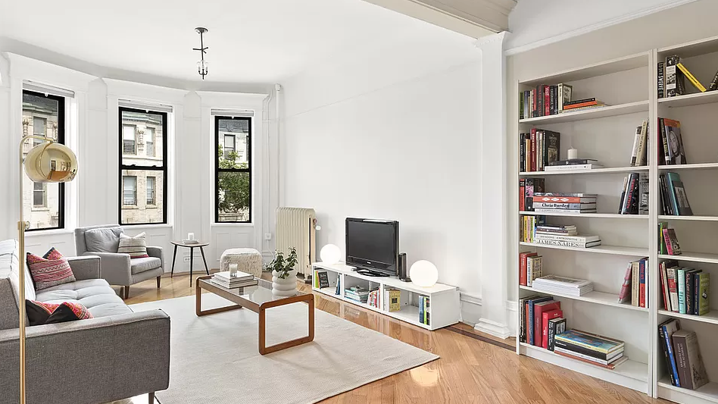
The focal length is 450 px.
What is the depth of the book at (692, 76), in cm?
265.2
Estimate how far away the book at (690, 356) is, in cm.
269.1
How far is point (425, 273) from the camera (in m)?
4.379
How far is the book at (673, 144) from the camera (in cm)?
272.5
